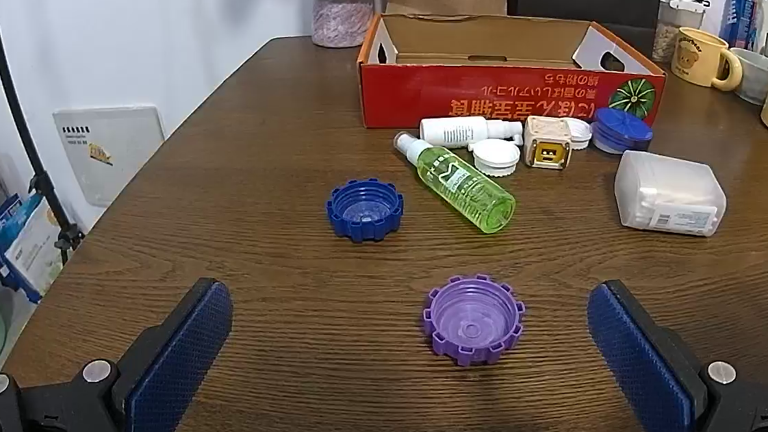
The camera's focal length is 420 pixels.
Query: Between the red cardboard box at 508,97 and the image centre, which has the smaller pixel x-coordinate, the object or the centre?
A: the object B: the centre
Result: B
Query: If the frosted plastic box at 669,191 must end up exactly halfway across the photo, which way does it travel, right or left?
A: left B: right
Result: A
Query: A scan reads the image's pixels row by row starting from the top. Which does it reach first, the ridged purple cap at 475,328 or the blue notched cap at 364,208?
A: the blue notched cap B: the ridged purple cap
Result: A
